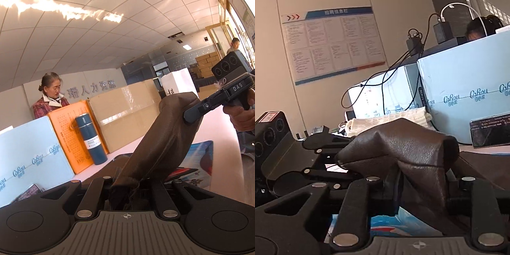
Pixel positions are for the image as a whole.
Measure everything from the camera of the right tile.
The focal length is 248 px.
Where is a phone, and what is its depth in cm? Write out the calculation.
Position in the image: (500, 129)
Edge pixels: (500, 114), (502, 145)
Size in the image = sqrt((502 - 500)^2 + (145 - 114)^2) = 31 px
Actual size ≈ 7.9 cm
Distance = focal length * actual size / size in the image = 248 * 7.9 / 31 = 63.2 cm
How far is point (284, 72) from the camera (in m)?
2.235
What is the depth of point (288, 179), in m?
0.256
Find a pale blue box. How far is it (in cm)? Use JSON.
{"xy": [509, 87], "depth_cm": 59.3}
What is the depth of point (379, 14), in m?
3.032
